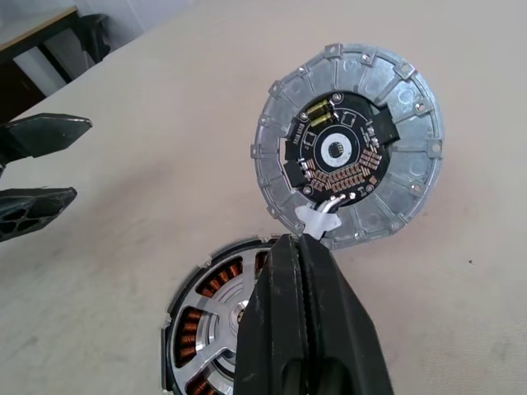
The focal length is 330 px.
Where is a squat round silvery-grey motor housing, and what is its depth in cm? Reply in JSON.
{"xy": [365, 151], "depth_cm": 11.9}
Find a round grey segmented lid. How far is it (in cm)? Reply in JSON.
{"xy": [372, 73], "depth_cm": 11.3}
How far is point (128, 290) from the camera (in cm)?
19.9
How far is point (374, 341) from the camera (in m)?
0.063
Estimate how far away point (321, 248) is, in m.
0.087
